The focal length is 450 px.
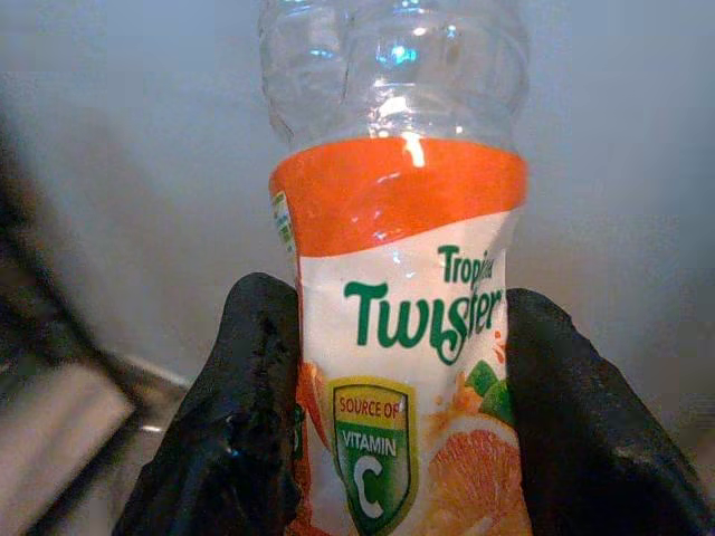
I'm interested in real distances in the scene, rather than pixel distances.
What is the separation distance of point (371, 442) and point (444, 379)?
1.4cm

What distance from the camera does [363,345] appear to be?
6.6 cm

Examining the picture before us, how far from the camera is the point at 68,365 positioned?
96.2cm

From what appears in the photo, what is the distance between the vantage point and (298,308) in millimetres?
80

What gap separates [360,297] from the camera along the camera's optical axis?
0.216 ft

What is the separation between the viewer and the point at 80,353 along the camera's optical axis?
944 mm

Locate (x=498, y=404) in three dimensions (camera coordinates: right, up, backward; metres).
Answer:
(0.022, -0.022, -0.072)

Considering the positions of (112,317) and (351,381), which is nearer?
(351,381)

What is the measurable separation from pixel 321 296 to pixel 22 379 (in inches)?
44.85

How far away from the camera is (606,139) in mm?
240

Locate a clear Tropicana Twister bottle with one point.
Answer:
[400, 292]

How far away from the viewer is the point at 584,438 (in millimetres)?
62

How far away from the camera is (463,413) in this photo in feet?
0.23

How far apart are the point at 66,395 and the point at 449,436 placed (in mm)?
1078

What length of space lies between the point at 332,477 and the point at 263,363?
0.02 m

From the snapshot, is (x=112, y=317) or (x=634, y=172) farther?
(x=112, y=317)

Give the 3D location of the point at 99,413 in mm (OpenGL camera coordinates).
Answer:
(-518, -292, -898)

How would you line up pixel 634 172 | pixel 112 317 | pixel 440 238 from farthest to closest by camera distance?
pixel 112 317, pixel 634 172, pixel 440 238
